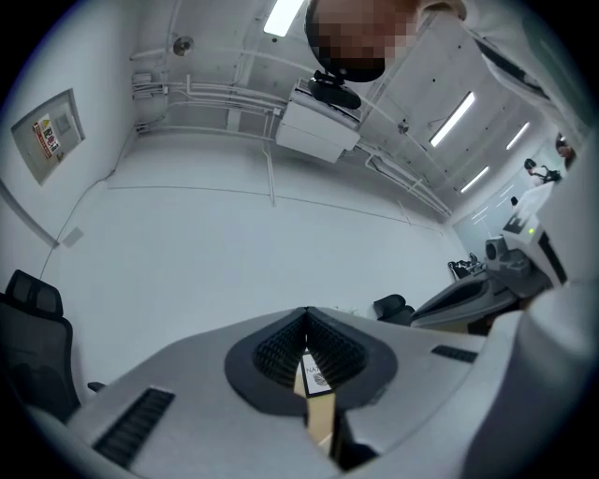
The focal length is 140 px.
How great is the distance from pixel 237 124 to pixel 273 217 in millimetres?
1379

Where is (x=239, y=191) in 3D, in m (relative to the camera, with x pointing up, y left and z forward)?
(0.417, 0.538, 1.137)

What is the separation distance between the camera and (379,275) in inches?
50.70

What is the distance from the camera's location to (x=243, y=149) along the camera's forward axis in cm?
144.5

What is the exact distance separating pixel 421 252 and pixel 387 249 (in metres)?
1.06

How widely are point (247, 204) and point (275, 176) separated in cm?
52.5

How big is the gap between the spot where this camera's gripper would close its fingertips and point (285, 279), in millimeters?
854

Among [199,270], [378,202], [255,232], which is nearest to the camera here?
[199,270]

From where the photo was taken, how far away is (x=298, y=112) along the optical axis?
1.18 m

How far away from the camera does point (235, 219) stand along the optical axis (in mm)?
998

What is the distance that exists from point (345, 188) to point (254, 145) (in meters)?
1.36

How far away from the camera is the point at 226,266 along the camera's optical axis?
81.2 centimetres

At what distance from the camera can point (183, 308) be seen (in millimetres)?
595

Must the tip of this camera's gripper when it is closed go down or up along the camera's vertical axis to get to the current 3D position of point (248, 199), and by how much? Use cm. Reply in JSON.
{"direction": "up", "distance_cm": 38.8}

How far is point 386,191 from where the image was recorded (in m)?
2.53

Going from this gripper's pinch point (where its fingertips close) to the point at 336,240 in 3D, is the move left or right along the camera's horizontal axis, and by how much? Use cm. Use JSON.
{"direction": "right", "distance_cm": 32.1}

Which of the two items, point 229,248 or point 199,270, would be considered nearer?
point 199,270

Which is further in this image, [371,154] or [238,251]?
[371,154]

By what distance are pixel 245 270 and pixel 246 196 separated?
25.31 inches

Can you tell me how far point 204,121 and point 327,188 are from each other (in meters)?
1.73

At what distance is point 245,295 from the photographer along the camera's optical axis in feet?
2.55

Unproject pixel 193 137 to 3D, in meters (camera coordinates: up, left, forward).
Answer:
(1.222, 1.286, 1.222)

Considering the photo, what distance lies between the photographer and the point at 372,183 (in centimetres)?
240.6

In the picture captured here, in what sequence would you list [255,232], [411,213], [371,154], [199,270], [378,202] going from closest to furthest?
[199,270] → [255,232] → [371,154] → [378,202] → [411,213]

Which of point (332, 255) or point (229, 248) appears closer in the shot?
point (229, 248)

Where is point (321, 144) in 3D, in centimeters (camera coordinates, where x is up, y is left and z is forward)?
(115.5, -25.0, 152.5)

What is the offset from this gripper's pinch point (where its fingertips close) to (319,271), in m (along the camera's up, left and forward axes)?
(-0.197, -0.134, 0.944)
